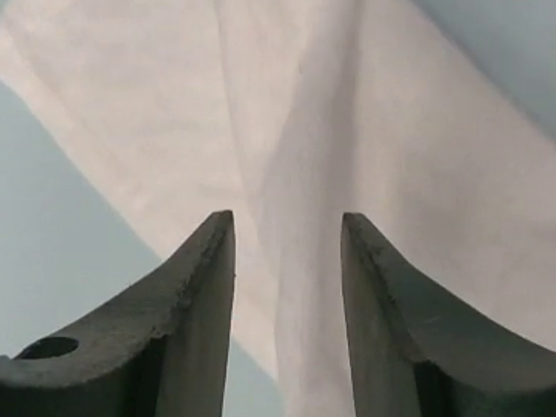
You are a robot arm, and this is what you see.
Please compute the straight-line distance between the spot at pixel column 164, row 363 and the towel located at column 464, row 191. Roughly is fine. -> 8 inches
In this picture, how far from the camera is the spot at pixel column 529, row 71? Roughly is fine. -> 10 inches
I'd like the distance from the camera to the towel located at column 464, row 191. Roughly is fine. -> 10 inches
Which sits further from the lens, the spot at pixel column 496, row 136 or the spot at pixel column 164, row 363? -> the spot at pixel column 496, row 136
Tell me whether the spot at pixel column 150, row 371 is closer to the camera than the spot at pixel column 505, row 45. Return a boolean. -> true
